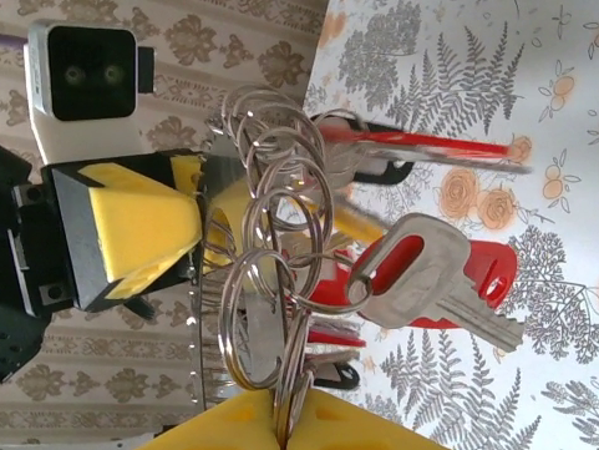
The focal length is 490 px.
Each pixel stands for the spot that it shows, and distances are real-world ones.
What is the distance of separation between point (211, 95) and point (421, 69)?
14.66 inches

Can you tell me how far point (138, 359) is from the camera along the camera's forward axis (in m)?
0.798

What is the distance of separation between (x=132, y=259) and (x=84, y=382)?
0.716 m

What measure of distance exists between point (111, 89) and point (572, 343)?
0.881 ft

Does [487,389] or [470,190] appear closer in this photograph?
[487,389]

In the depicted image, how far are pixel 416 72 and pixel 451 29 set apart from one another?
0.158 feet

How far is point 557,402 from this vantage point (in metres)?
0.267

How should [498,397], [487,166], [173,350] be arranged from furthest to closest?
[173,350]
[487,166]
[498,397]

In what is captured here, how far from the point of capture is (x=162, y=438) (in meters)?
0.071

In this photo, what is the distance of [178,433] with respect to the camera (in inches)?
2.82

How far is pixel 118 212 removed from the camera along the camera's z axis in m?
0.167

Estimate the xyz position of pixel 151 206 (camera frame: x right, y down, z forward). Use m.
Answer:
(-0.052, -0.007, 0.168)

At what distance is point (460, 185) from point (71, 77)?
26.9 cm

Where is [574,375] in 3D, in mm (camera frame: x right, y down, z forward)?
(145, 79, 260)

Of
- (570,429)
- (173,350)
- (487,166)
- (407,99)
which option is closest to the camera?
(570,429)

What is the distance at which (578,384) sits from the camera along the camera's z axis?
0.257 meters

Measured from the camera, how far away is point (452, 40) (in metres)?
0.392

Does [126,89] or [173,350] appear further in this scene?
[173,350]

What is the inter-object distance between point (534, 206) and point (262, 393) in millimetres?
262

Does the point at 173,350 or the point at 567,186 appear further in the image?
the point at 173,350

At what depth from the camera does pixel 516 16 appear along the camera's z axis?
0.334 metres

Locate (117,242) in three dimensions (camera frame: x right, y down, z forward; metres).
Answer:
(-0.064, 0.006, 0.168)

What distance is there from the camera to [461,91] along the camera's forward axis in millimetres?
375
